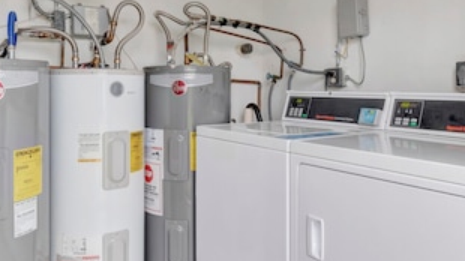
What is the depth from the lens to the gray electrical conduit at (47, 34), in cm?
184.1
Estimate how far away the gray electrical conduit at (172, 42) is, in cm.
231.7
